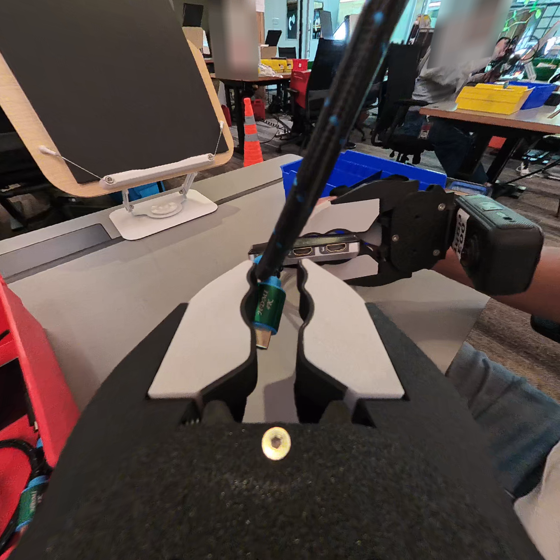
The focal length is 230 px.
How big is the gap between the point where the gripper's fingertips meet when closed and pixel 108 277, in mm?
412

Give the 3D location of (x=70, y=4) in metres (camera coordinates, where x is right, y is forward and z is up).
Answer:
(-0.331, 0.371, 0.435)

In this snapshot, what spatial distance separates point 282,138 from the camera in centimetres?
346.3

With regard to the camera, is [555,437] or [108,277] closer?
[555,437]

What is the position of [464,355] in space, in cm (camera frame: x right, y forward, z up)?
(32.3, 41.0, -13.1)

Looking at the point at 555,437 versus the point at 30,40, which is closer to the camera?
the point at 555,437

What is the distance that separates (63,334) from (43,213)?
1.975 metres

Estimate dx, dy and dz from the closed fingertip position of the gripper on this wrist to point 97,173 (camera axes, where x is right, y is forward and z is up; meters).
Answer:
(-0.304, 0.250, 0.169)

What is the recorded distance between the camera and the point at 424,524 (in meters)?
0.039

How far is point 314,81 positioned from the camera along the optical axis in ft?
7.788

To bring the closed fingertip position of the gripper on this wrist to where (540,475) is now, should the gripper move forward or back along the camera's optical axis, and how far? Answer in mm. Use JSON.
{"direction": "forward", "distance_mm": 128}

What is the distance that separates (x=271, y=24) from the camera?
4995 millimetres

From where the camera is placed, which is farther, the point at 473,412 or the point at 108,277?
the point at 108,277

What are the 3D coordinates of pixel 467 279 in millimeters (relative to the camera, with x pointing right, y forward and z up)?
(233, 293, 1)

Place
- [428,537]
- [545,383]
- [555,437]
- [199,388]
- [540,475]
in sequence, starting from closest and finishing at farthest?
[428,537] < [199,388] < [540,475] < [555,437] < [545,383]

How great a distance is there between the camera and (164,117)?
0.443 m

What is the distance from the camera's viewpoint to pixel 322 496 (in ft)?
0.138

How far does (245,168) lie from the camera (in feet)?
2.633

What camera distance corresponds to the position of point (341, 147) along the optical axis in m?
0.069

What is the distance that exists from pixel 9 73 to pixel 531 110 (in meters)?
2.206

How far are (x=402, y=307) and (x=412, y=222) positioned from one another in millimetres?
201

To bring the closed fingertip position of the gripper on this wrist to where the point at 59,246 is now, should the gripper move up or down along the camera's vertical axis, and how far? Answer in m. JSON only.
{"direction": "up", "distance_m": 0.061}

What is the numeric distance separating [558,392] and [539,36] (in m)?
4.741

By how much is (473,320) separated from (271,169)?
0.698 m

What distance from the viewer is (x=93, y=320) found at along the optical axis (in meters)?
0.353

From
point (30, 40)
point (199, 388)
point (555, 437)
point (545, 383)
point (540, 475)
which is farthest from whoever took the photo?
point (545, 383)

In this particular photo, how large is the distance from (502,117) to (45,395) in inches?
74.68
